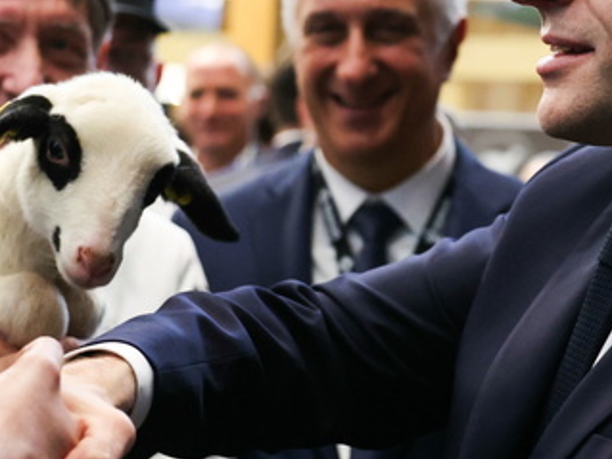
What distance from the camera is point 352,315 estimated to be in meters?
2.23

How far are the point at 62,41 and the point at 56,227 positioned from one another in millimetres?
1056

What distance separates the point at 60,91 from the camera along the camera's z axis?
211 centimetres

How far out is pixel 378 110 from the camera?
3335 millimetres

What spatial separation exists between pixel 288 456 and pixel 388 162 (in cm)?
77

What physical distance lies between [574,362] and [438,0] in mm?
1628

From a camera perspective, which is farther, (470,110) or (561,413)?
(470,110)

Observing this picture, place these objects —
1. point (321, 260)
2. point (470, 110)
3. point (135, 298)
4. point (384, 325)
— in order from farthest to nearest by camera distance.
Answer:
point (470, 110) > point (321, 260) > point (135, 298) > point (384, 325)

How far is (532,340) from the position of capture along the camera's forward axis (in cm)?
201

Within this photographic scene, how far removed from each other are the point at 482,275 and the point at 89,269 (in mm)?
636

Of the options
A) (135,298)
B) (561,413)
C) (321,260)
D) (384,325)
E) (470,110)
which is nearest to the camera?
(561,413)

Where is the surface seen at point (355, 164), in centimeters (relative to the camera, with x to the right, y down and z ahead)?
(12, -15, 334)

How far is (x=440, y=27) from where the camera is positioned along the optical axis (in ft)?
11.3

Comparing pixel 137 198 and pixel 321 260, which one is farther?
pixel 321 260

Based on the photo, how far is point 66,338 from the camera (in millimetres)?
2130

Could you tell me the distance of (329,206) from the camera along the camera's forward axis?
338 cm

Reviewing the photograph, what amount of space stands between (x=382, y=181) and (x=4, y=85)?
92 cm

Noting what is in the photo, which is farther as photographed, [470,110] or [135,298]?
[470,110]

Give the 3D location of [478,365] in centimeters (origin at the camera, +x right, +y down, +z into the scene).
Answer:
(25, 20, 213)

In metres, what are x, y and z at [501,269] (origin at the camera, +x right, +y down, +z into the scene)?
(0.30, 0.06, 2.21)

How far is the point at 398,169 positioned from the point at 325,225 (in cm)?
22

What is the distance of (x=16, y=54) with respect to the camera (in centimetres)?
296

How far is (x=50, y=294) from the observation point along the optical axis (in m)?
2.12
